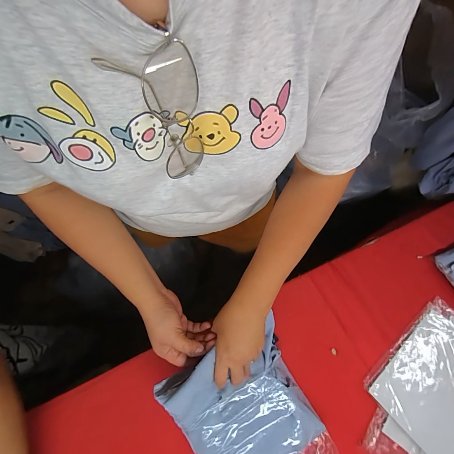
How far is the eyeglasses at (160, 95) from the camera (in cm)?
22.1
